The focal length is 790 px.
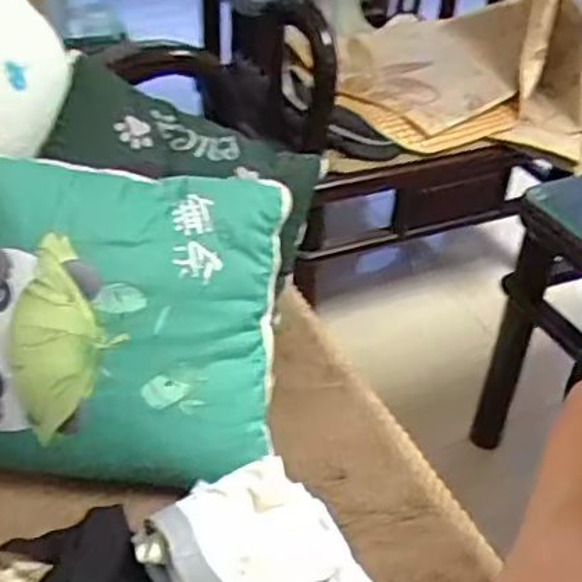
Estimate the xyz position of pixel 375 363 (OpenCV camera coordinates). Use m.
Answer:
(0.170, 0.145, 1.567)

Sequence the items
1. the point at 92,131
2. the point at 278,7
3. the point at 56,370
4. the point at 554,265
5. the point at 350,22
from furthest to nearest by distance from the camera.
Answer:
the point at 350,22
the point at 278,7
the point at 554,265
the point at 92,131
the point at 56,370

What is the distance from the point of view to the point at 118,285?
77.3cm

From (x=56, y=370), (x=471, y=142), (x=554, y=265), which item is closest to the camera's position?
(x=56, y=370)

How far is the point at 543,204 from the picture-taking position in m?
1.139

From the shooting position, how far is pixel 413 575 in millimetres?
741

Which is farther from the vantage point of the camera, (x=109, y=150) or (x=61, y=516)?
(x=109, y=150)

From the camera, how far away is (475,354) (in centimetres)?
157.2

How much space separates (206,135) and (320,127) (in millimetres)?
467

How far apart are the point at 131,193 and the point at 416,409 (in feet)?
2.805

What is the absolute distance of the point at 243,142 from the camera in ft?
3.301

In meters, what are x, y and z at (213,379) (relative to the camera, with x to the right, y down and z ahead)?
(-0.078, 0.089, 0.796)

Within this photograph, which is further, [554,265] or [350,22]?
[350,22]

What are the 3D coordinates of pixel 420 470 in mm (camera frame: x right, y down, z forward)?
(139, 193, 836)

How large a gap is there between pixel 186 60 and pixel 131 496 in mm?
624

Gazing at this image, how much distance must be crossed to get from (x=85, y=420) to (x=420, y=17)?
4.868 feet

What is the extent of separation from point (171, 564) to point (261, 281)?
0.967ft

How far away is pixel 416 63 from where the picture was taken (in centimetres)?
169.3

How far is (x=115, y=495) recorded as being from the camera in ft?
2.635

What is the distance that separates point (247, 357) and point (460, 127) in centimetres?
86.7

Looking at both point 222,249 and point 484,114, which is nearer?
point 222,249

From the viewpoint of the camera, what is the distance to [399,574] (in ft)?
2.427

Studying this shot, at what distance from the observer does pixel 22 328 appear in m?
0.761
